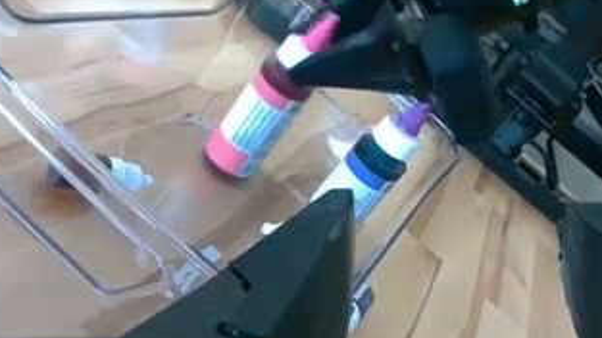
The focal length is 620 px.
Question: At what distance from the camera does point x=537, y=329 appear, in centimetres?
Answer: The camera is separated from point x=537, y=329 by 50.7 centimetres.

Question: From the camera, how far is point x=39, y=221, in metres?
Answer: Point x=39, y=221 lies at roughly 0.318 metres from the camera.

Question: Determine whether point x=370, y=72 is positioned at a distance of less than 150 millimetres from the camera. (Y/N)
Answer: N

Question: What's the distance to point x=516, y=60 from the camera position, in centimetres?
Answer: Point x=516, y=60 sits 69.6 centimetres from the camera.

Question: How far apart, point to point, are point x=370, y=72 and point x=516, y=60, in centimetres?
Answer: As the crow flies, point x=370, y=72 to point x=516, y=60 is 41.9 centimetres.

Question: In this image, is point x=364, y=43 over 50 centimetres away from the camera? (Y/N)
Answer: N

